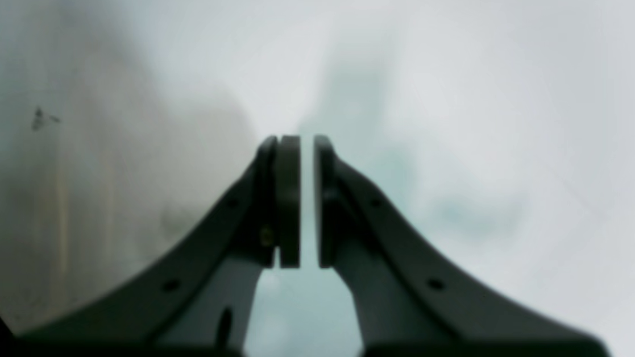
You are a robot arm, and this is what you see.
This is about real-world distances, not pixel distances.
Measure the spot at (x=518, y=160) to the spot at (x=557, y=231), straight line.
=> 4.8 centimeters
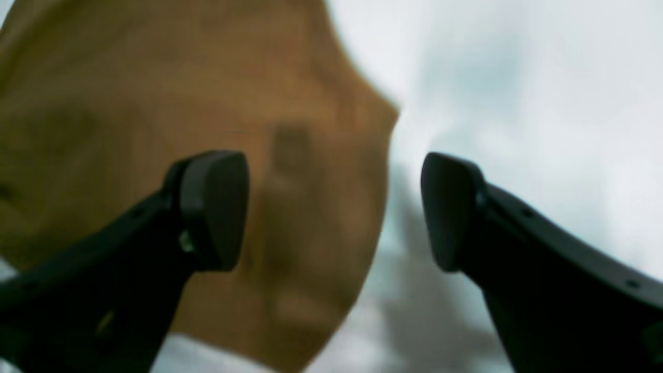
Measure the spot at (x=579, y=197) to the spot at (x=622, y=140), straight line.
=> 3.2 centimeters
